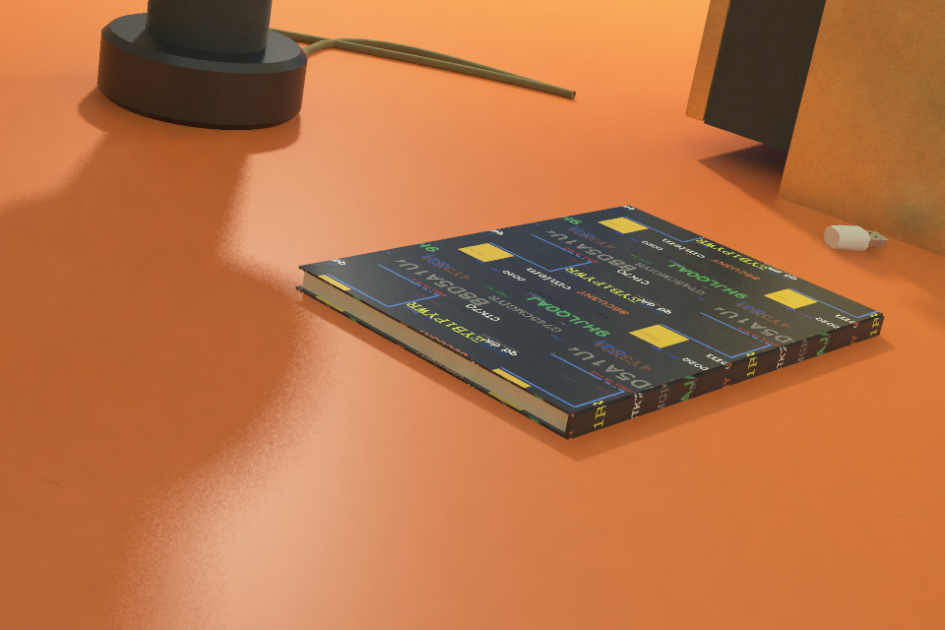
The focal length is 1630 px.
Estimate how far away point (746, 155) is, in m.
0.956
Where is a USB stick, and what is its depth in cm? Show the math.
Pixel: (852, 238)
Edge pixels: (824, 238), (886, 238)
Size in the image = 886 - 824 = 62 px
Real size ≈ 3.2 cm
Depth = focal length · real size / size in the image = 1630 · 3.2 / 62 = 84.1 cm
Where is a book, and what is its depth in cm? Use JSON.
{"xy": [590, 314], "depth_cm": 64.4}
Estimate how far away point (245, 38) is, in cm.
83.4
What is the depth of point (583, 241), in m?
0.726
